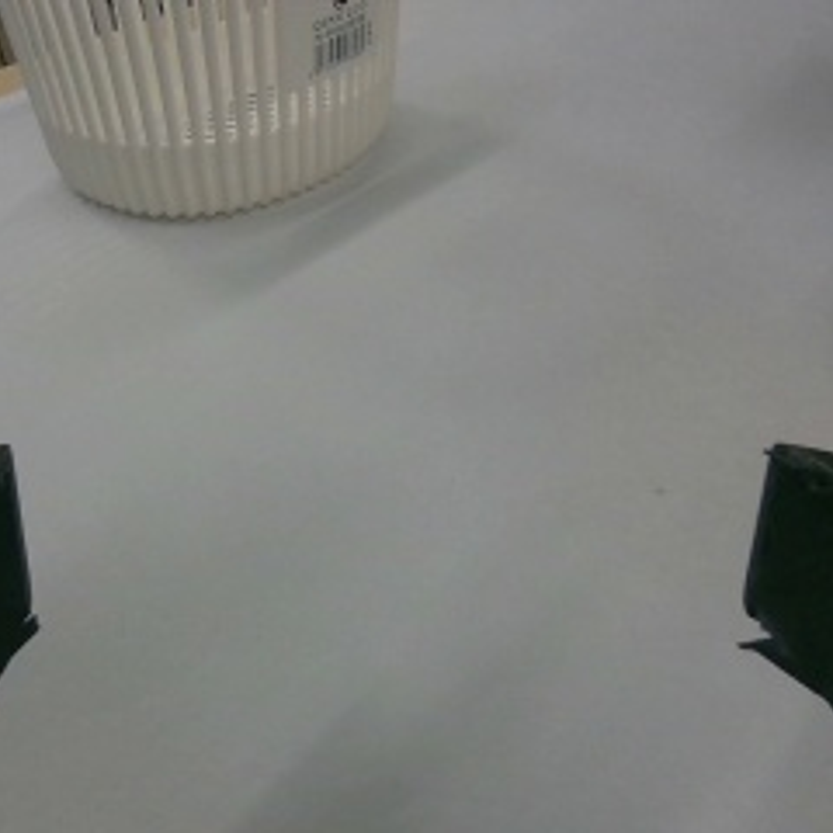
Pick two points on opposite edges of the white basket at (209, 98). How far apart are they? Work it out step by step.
Physical size ≈ 13.4 cm
Edge pixels: (36, 109), (386, 109)
Size in the image = 386 - 36 = 350 px
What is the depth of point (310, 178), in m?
0.290
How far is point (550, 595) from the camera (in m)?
0.172
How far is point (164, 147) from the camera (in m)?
0.267
